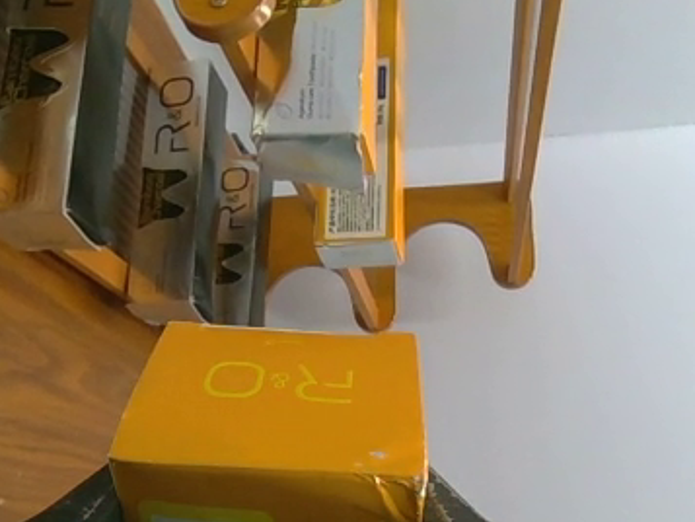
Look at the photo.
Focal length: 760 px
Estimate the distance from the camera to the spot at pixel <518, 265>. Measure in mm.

roughly 701 millimeters

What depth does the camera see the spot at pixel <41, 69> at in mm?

roughly 367 millimeters

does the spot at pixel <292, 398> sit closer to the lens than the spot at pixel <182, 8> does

yes

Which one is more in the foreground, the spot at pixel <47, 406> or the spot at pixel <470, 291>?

the spot at pixel <47, 406>

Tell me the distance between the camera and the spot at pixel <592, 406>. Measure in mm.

roughly 770 millimeters

